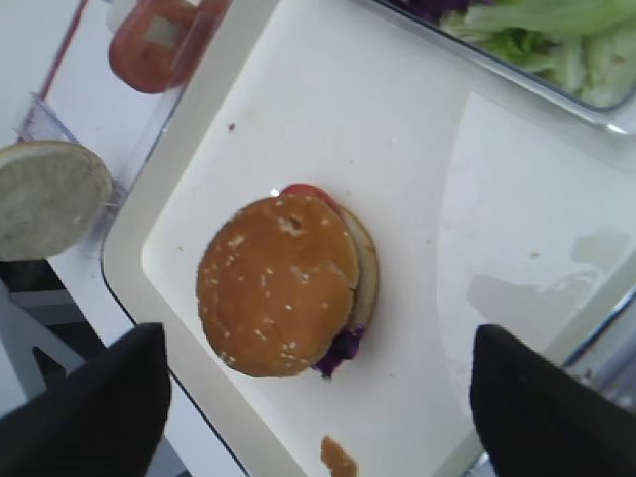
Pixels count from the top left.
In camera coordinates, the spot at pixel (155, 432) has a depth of 11.2 cm.
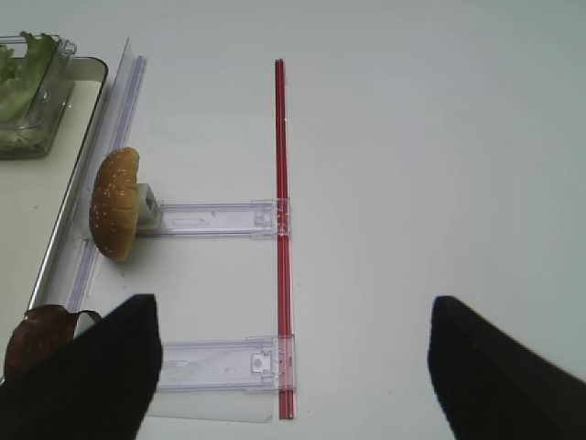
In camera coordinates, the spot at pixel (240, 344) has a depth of 33.9 cm.
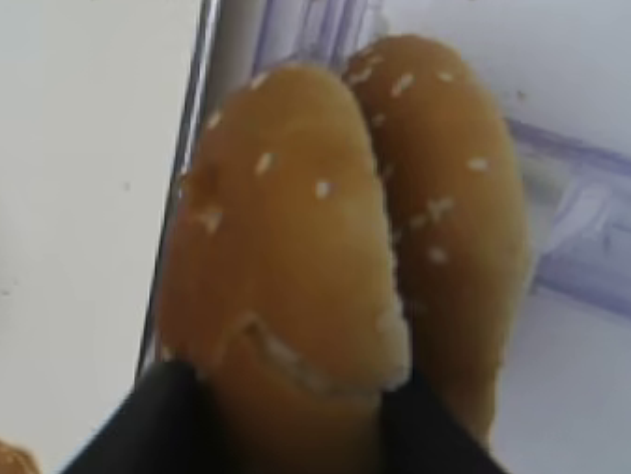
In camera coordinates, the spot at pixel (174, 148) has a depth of 21.5 cm.
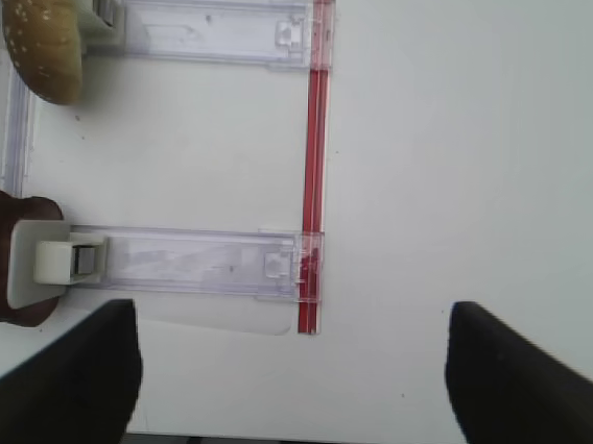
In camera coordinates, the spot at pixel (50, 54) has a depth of 21.7 cm.
